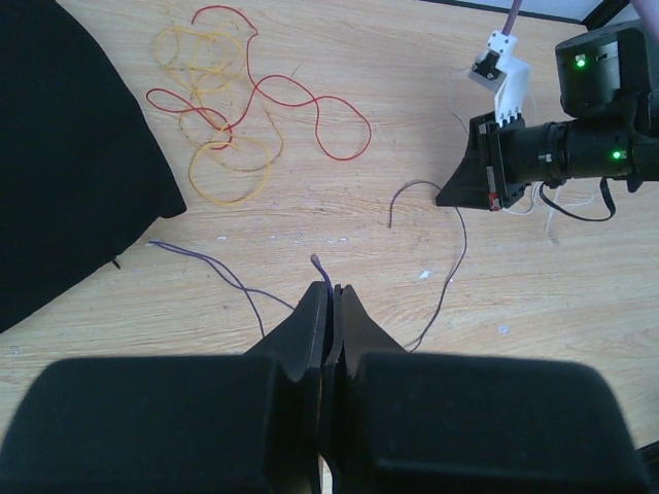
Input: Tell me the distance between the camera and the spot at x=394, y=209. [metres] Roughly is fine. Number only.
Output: 0.49
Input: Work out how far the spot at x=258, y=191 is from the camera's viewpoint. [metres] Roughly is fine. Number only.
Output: 0.44
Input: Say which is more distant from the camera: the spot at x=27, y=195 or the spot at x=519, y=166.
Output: spot at x=519, y=166
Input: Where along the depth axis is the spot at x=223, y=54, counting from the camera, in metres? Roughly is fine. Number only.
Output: 0.49
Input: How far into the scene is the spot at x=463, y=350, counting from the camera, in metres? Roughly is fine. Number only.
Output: 0.45
